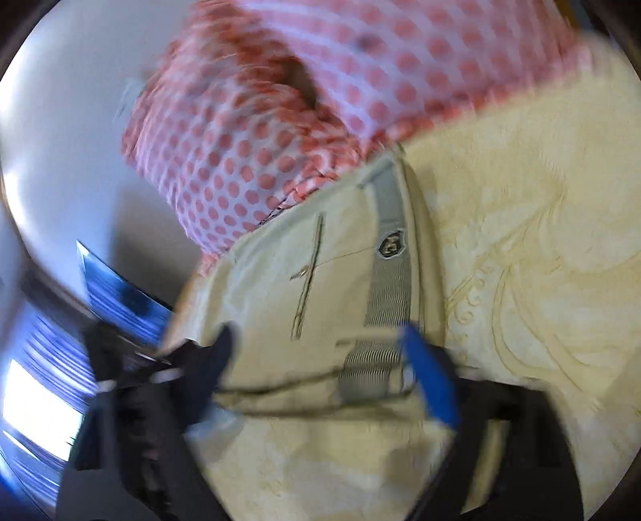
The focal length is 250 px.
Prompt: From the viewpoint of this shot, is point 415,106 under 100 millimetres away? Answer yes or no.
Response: No.

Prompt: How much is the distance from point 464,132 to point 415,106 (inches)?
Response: Roughly 3.0 inches.

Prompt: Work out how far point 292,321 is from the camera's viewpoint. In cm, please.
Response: Roughly 18.9 centimetres.

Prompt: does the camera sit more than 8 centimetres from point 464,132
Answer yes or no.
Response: Yes.

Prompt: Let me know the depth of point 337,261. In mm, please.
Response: Roughly 193 millimetres.

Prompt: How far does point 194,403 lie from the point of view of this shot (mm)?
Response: Roughly 73 millimetres.

